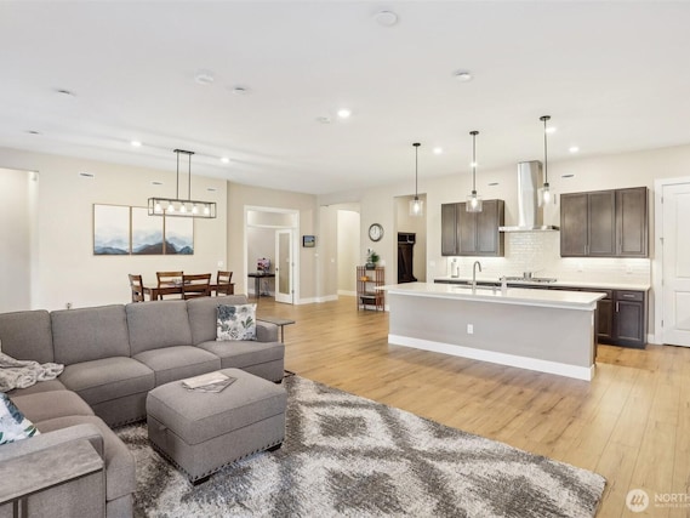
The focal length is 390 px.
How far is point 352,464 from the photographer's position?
253cm

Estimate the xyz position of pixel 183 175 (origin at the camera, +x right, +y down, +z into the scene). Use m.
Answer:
(-3.18, -1.65, 7.64)

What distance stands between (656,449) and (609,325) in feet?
11.0

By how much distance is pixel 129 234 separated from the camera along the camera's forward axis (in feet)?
23.0

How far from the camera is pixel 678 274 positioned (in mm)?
5543

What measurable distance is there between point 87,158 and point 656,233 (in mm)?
9065

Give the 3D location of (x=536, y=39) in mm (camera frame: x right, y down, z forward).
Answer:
(1391, -1593, 2779)

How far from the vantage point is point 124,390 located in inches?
117

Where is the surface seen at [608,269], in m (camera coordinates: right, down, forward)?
(4.21, 0.17, 6.11)

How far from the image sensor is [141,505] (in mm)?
2123

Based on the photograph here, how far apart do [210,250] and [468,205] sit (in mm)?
5421

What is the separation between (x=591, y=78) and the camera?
3395 mm

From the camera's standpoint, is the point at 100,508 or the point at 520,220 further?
the point at 520,220

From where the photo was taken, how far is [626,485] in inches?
90.1

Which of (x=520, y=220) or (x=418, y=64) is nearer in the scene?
(x=418, y=64)

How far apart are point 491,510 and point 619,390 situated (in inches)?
103

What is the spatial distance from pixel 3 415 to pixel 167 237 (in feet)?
20.4

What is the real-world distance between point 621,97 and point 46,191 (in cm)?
789

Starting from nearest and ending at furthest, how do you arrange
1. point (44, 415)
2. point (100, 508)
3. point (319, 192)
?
point (100, 508) → point (44, 415) → point (319, 192)

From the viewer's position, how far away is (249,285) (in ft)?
41.4

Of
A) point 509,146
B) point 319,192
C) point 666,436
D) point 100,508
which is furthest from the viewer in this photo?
point 319,192

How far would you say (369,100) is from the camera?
12.9ft

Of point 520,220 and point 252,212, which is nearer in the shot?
point 520,220
